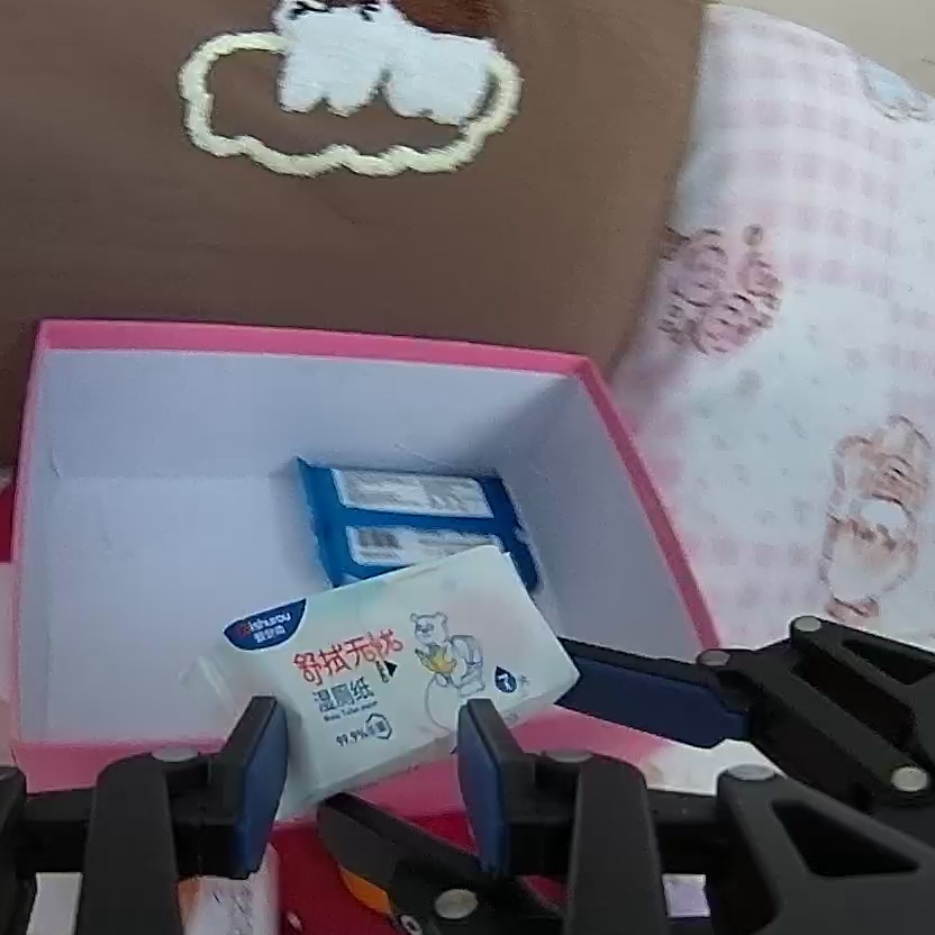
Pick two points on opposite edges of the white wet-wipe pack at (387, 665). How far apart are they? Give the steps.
Physical span ~ 3.7 cm
Opposite edges: (354, 582), (426, 763)
Span in pixels = sqrt((426 - 354)**2 + (763 - 582)**2) = 195 px
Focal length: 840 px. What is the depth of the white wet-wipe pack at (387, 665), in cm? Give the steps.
Depth = focal length * physical span / span in pixels = 840 * 3.7 / 195 = 15.9 cm
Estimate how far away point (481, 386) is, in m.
0.45
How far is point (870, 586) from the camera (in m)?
0.50
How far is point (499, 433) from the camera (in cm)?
48.0
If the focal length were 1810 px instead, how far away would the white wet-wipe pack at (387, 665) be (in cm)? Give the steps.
Depth = focal length * physical span / span in pixels = 1810 * 3.7 / 195 = 34.3 cm
